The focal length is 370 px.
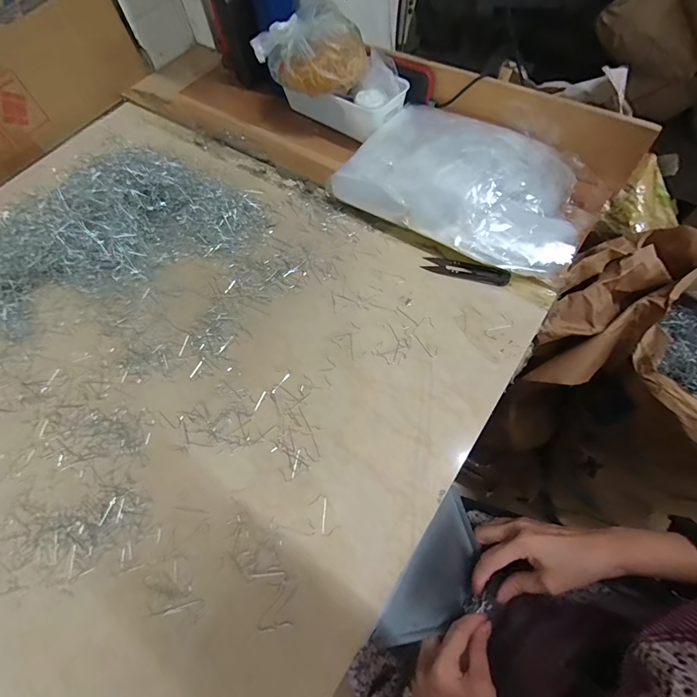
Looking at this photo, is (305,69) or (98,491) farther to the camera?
(305,69)

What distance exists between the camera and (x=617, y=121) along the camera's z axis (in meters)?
0.43

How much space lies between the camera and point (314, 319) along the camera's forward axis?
1.416 ft

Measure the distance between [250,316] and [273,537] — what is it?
23.9cm

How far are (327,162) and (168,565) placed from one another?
538 mm

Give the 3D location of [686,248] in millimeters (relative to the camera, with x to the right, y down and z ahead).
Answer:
(443, -131, 482)

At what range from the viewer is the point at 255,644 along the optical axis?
0.29 metres

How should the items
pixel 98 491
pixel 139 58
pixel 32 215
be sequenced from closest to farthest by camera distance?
pixel 98 491 → pixel 32 215 → pixel 139 58

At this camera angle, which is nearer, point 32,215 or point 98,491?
point 98,491

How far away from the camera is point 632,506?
24.80 inches

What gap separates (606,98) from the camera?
786 mm

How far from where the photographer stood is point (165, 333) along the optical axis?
1.426 feet

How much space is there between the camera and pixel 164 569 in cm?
32.1

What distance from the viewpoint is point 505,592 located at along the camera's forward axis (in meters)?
0.38

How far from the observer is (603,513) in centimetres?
70.6

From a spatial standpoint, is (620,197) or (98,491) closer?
(98,491)

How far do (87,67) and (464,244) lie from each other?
0.69m

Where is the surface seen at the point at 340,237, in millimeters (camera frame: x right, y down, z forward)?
(-11, -147, 489)

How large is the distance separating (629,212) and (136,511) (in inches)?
28.69

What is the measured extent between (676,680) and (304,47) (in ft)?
2.27

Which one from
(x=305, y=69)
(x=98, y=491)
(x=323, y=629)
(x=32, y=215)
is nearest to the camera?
(x=323, y=629)

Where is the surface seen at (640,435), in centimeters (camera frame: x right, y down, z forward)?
(40.3, 12.1, 50.7)

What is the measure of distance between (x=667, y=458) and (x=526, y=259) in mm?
335
